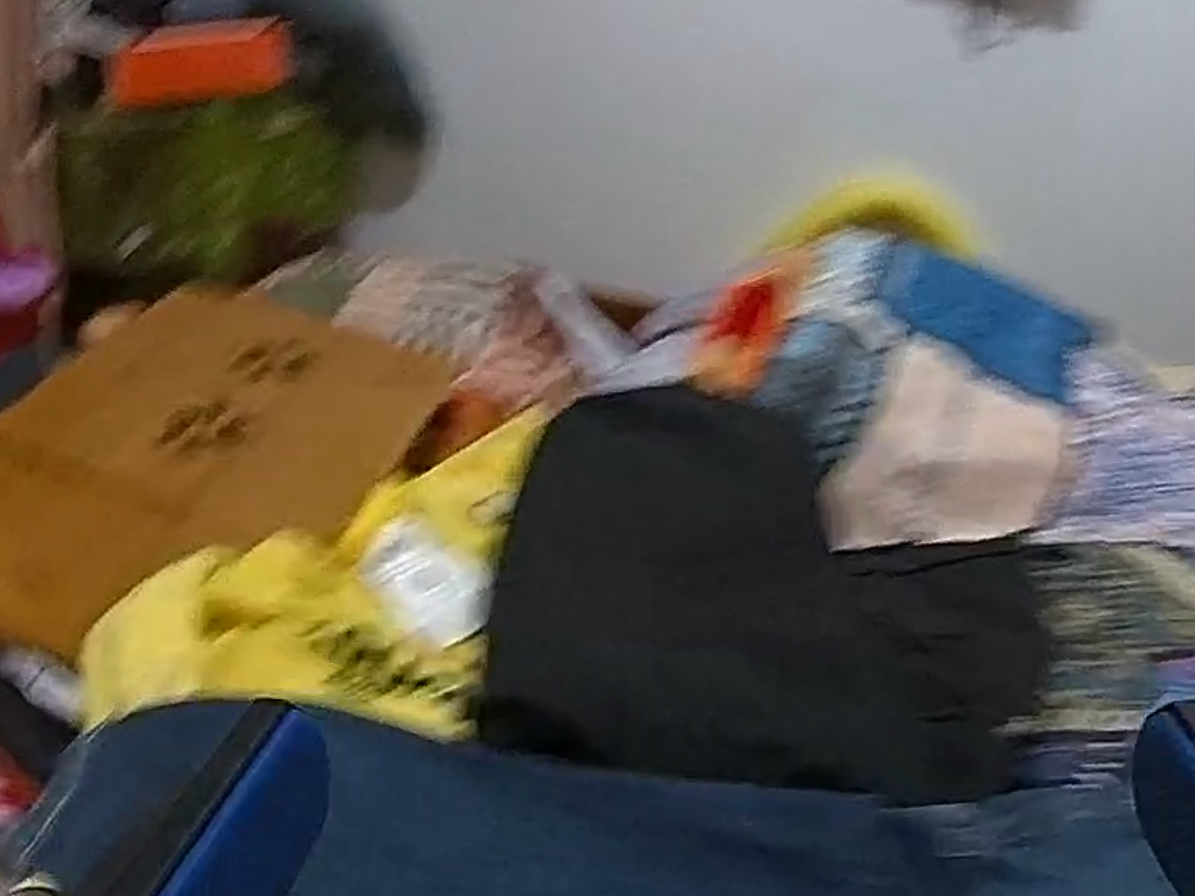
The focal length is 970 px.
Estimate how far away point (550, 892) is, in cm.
34.0
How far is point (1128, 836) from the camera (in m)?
0.378
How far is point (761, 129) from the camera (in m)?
1.569
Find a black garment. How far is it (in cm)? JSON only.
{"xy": [679, 625], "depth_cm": 42.0}
